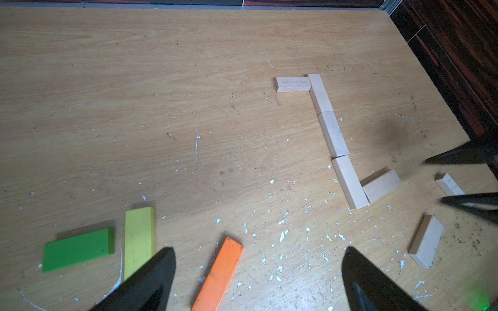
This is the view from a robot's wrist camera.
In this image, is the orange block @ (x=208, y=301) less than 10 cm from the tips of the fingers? No.
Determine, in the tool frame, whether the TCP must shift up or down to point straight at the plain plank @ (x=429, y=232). Down.
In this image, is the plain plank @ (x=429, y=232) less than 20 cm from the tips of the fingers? No.
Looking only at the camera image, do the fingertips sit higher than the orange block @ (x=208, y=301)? Yes.
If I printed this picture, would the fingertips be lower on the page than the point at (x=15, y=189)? Yes.
